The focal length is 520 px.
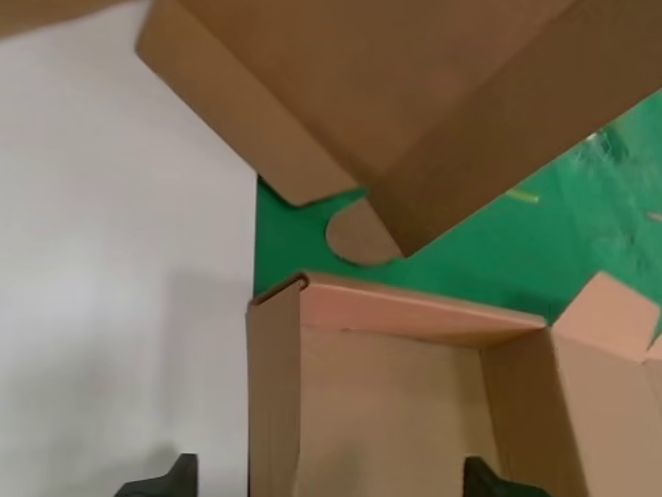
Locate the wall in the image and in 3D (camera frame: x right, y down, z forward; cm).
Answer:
(274, 420), at (-2.4, 7.3, 21.7)

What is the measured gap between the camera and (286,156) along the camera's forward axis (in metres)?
0.311

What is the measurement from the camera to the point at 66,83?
0.826 feet

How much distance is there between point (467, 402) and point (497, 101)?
0.583 ft

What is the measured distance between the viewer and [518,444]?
1.017 ft

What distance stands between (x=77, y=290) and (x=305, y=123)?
171 millimetres

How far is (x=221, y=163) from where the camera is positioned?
11.28 inches

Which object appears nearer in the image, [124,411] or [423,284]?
[124,411]

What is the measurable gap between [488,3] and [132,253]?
0.196 m

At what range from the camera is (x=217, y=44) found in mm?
310

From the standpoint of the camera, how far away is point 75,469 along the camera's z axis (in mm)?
190

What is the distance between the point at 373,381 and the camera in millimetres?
285

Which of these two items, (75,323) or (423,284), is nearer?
(75,323)

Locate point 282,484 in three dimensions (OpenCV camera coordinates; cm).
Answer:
(-2.0, 9.5, 20.4)

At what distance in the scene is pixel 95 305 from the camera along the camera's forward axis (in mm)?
218

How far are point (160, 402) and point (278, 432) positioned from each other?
0.053 metres

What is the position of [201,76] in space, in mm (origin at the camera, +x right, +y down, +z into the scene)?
(-75, -99, 298)
